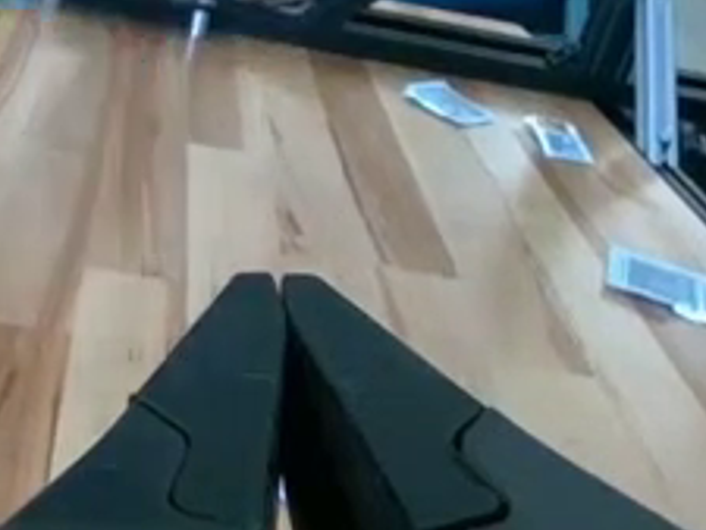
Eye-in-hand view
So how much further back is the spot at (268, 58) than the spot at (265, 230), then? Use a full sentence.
From the viewpoint, the spot at (268, 58) is farther than the spot at (265, 230) by approximately 0.219m.

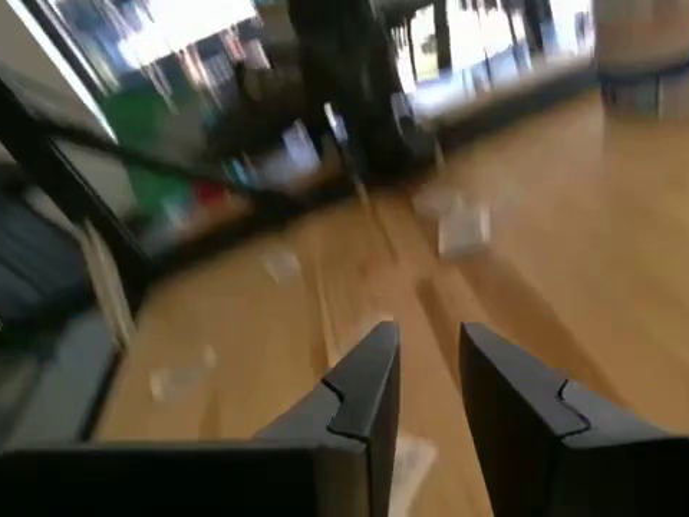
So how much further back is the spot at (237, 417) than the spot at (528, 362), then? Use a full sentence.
From the viewpoint, the spot at (237, 417) is farther than the spot at (528, 362) by approximately 0.300m.

